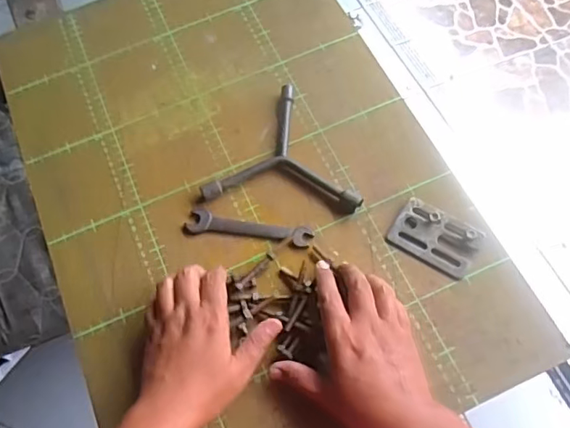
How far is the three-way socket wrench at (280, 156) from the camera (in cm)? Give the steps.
Edge pixels: (199, 198), (363, 198)
Real size across the line of sight ≈ 16.8 cm
Size in the image = 363 - 199 = 164 px
Focal length ≈ 550 px
Distance = focal length · real size / size in the image = 550 · 16.8 / 164 = 56.3 cm
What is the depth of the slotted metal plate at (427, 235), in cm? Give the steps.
Edge pixels: (390, 224), (469, 266)
Real size across the line of sight ≈ 8.4 cm
Size in the image = √((469 - 390)² + (266 - 224)²) = 89 px
Distance = focal length · real size / size in the image = 550 · 8.4 / 89 = 51.9 cm
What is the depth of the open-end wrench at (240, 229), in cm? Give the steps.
Edge pixels: (186, 222), (313, 237)
Real size across the line of sight ≈ 12.4 cm
Size in the image = √((313 - 186)² + (237 - 222)²) = 128 px
Distance = focal length · real size / size in the image = 550 · 12.4 / 128 = 53.3 cm
